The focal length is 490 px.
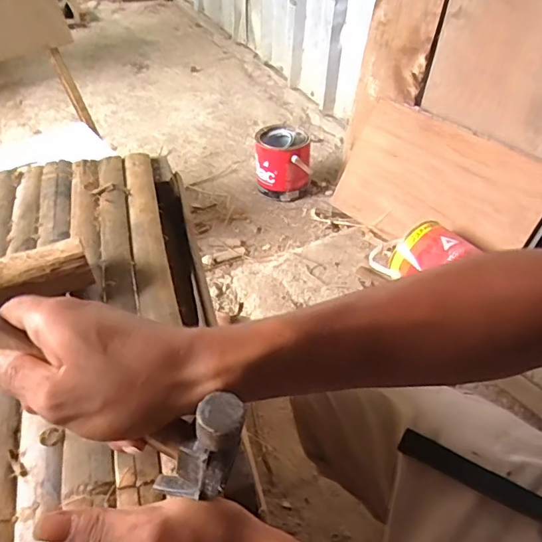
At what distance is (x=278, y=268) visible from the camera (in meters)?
1.095

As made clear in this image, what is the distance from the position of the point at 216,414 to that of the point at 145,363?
43 millimetres

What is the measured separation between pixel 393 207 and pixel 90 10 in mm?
2101

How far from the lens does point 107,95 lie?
176.9 centimetres

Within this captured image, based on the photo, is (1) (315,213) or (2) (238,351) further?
(1) (315,213)

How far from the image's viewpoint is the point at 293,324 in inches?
10.19

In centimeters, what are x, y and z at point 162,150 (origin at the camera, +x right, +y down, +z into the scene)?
(-33.5, -37.2, 150.0)

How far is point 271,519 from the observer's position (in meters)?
0.710

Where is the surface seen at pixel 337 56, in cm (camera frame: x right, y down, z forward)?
(21.5, -69.8, 157.9)

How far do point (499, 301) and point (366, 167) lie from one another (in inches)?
37.49

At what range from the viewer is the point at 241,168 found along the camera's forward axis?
145.1 centimetres

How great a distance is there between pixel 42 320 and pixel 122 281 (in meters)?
0.157

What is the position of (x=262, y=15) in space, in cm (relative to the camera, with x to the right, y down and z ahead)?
(-3.2, -98.1, 186.7)

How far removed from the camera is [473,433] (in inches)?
18.70

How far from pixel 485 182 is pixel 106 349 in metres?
0.952

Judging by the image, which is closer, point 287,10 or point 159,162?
point 159,162

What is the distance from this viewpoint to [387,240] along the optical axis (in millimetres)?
1145

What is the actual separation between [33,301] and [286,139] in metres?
1.128

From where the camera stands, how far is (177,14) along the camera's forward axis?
7.950 ft

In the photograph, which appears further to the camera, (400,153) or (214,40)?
(214,40)

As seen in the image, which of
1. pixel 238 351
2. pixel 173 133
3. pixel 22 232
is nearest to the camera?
pixel 238 351

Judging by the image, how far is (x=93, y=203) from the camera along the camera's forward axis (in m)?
0.483

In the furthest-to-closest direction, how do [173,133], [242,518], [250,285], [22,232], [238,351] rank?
[173,133], [250,285], [22,232], [242,518], [238,351]
